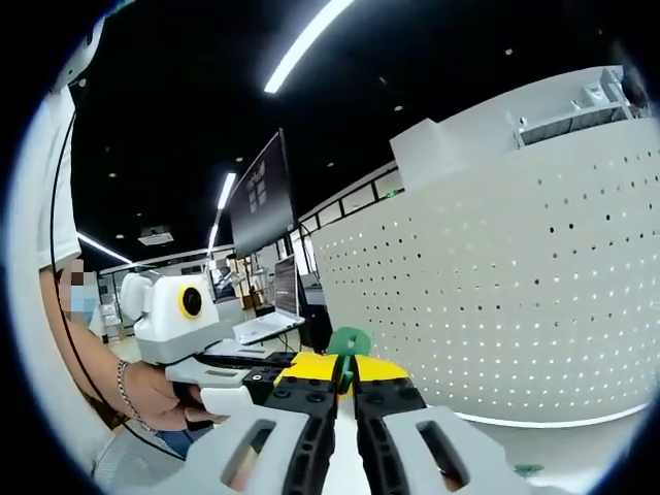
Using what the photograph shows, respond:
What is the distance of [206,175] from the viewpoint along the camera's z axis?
273.4 centimetres

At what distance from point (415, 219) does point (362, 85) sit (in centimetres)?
238.2

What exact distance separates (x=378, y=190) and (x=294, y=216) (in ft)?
11.59

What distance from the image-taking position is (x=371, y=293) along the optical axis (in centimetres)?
37.3

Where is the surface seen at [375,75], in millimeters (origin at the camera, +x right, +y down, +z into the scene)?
(357, -1881, 1721)

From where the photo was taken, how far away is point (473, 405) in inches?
9.00

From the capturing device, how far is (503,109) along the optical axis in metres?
1.59

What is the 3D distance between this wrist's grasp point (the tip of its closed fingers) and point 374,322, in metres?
0.27

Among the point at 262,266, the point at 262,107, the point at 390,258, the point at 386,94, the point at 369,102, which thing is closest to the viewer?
the point at 390,258

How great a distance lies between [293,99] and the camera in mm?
1904

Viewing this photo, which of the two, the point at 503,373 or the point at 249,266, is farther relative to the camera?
the point at 249,266

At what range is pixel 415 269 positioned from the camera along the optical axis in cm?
29.7

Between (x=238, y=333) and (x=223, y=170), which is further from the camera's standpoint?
(x=223, y=170)

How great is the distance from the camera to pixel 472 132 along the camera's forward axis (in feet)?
6.64

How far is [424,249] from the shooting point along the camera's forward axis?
28.0cm

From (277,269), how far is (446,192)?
901mm

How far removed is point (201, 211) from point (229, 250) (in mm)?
1318

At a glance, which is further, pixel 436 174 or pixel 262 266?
pixel 262 266

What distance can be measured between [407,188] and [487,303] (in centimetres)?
283.2

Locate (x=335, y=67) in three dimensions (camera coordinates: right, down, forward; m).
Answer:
(-0.063, -1.826, 1.562)

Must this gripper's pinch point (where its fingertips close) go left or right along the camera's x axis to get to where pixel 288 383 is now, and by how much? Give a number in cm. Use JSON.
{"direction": "left", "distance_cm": 3.2}

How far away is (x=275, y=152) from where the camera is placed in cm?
65.6

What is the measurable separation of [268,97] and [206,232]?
3.96 m

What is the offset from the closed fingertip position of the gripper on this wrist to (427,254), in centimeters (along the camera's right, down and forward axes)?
(10.3, -5.4, 14.9)

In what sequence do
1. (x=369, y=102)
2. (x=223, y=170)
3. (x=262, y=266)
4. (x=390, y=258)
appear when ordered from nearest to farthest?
(x=390, y=258) → (x=369, y=102) → (x=223, y=170) → (x=262, y=266)

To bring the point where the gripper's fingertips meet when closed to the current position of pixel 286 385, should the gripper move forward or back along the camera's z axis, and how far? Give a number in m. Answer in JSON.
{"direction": "back", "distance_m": 0.058}

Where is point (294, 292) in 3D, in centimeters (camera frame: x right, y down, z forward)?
(-17.7, 14.4, 79.0)
